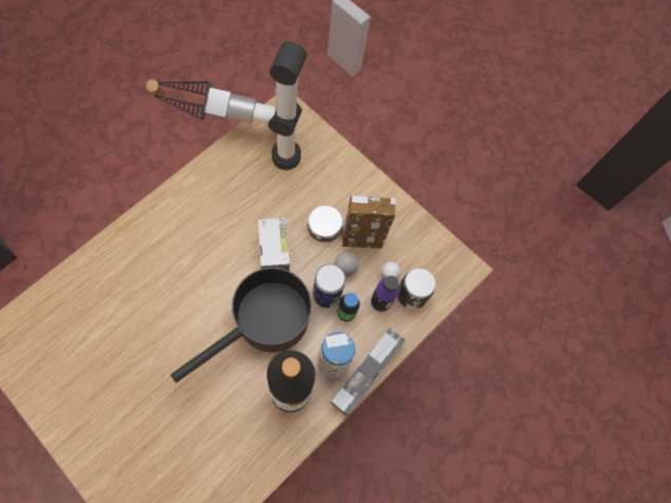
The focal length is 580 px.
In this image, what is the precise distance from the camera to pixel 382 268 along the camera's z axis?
4.392 ft

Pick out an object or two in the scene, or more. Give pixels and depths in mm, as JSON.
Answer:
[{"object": "box", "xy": [273, 244], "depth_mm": 1290}, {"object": "can", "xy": [328, 285], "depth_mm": 1218}, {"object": "bottle", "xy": [384, 294], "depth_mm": 1230}, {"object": "jar", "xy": [416, 288], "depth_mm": 1259}]

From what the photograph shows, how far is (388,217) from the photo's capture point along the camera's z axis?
1221 millimetres

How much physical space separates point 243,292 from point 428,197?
122.2 cm

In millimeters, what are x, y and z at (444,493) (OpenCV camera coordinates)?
(354, 791, 1931)

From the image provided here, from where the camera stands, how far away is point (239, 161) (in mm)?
1445

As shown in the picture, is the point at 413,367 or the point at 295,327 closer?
the point at 295,327

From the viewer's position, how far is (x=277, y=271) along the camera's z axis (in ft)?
4.144

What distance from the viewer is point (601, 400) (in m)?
2.083

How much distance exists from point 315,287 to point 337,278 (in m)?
0.057

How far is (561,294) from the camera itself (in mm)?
2214

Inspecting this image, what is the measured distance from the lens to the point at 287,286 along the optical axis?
133.3 centimetres

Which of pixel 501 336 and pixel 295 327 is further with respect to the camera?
pixel 501 336

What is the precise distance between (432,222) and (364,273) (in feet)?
0.709

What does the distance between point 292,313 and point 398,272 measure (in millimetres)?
259

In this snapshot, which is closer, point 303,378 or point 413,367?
point 303,378

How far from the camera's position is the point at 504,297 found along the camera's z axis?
2.193 metres

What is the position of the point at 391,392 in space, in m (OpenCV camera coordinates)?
(0.192, 0.489, 2.034)
